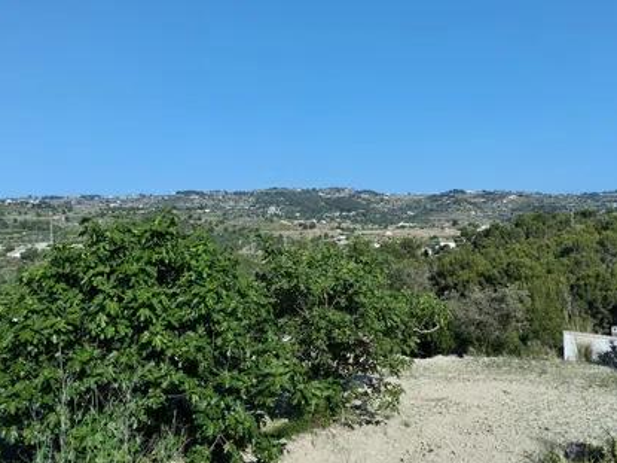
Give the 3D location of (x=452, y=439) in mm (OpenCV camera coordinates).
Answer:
(1622, 2340, 8853)

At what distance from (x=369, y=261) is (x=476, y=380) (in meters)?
3.30

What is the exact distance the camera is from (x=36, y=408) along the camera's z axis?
6338mm

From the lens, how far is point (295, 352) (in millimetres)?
8456

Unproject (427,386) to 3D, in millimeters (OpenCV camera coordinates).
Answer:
(1741, 2261, 11507)

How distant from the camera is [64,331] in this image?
6.70m

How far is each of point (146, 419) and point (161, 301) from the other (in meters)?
1.07

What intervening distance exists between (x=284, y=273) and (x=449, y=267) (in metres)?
16.6

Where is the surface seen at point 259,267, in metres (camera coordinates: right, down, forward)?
(-0.59, 0.43, 9.51)

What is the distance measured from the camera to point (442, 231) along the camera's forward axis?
55164mm

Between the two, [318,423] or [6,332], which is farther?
[318,423]

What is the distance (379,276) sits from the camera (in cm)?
949

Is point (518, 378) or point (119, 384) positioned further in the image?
point (518, 378)

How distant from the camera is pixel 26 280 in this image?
7.24 meters

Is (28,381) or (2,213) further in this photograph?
(2,213)

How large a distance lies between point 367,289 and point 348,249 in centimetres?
195

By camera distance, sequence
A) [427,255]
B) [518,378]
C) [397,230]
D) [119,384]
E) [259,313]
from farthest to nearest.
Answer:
[397,230] → [427,255] → [518,378] → [259,313] → [119,384]

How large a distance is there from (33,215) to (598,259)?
2279 centimetres

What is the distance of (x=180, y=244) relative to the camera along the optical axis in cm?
746

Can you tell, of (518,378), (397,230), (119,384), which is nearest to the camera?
(119,384)

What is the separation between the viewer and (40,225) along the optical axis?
28.8m

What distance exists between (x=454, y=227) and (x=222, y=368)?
171 feet

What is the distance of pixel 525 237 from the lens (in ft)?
119
